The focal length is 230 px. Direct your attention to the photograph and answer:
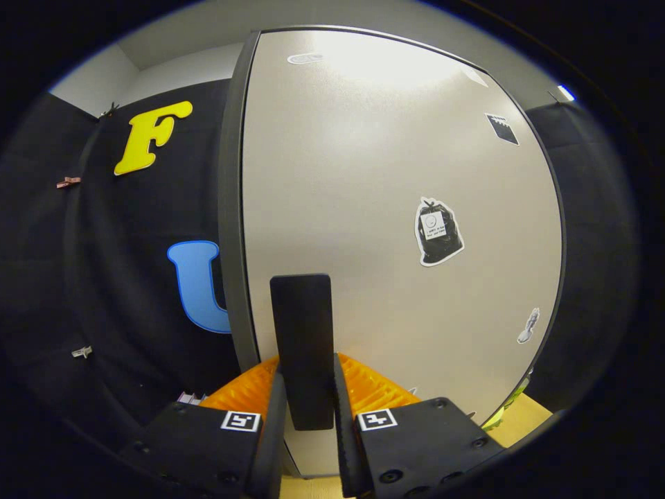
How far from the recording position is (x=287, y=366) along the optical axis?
103 mm

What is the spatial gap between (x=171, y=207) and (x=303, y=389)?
0.583 m

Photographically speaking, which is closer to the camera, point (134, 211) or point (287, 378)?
point (287, 378)

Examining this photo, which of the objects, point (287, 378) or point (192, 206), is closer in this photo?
point (287, 378)

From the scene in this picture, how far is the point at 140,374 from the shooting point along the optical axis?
0.413m

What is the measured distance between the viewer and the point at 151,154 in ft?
1.422

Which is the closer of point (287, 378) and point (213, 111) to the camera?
point (287, 378)

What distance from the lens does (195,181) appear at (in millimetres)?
485

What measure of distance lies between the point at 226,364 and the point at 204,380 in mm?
118

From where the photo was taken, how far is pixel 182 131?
45.7 cm

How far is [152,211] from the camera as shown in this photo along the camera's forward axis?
0.453 meters

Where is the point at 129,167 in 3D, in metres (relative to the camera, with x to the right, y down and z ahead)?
(-0.576, -0.288, 0.412)

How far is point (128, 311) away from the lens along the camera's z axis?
42.2 cm

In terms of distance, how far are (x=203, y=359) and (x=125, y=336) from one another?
27.2 cm

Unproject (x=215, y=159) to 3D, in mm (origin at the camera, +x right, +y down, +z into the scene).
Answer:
(-301, -279, 496)

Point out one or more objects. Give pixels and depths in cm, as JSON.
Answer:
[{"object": "black cloth wall", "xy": [139, 278], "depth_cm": 44.4}]

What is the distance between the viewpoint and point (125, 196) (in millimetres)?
418

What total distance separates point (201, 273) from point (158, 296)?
0.156m
